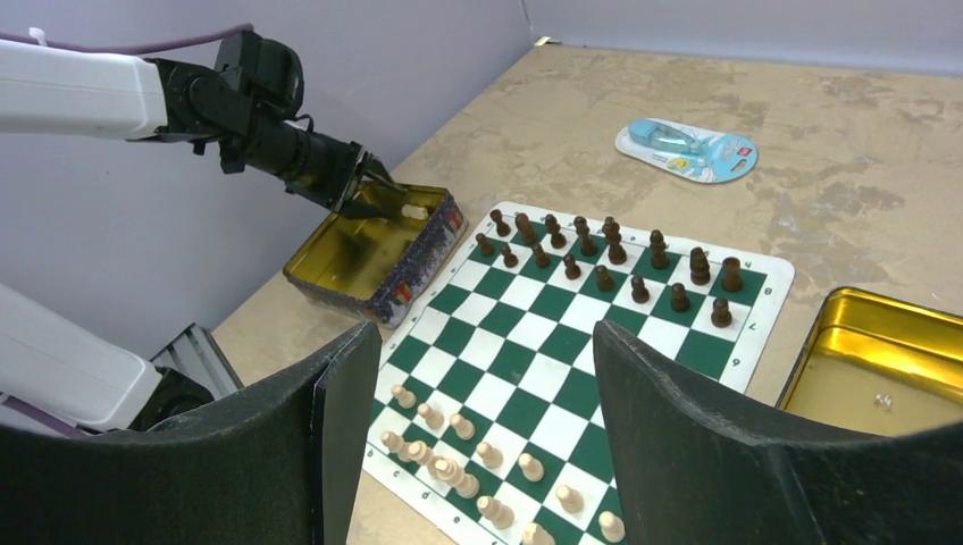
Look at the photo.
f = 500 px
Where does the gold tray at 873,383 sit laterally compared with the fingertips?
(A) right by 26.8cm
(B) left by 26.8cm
A
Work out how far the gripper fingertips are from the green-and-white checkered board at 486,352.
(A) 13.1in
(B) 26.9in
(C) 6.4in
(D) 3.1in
A
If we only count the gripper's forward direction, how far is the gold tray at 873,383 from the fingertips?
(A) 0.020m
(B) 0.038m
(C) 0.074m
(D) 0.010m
C
